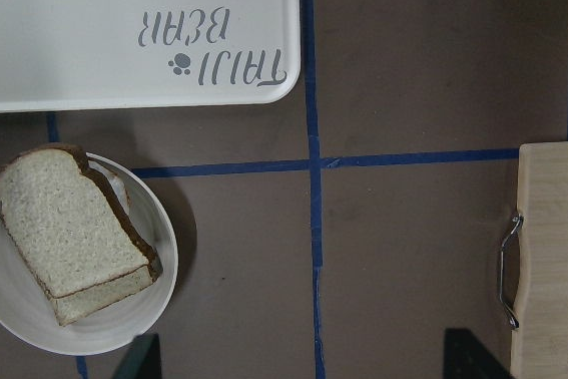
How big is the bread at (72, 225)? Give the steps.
True size: about 16.1 cm
Edges: (30, 151), (115, 301)
Size in pixels = sqrt((115 - 30)^2 + (301 - 151)^2) = 172 px
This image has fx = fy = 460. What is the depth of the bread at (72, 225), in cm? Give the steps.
Depth = focal length * true size / size in pixels = 460 * 16.1 / 172 = 43.1 cm
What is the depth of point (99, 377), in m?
0.480
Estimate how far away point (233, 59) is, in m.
0.420
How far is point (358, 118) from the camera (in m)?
0.428
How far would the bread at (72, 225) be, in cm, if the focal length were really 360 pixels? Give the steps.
Depth = focal length * true size / size in pixels = 360 * 16.1 / 172 = 33.7 cm
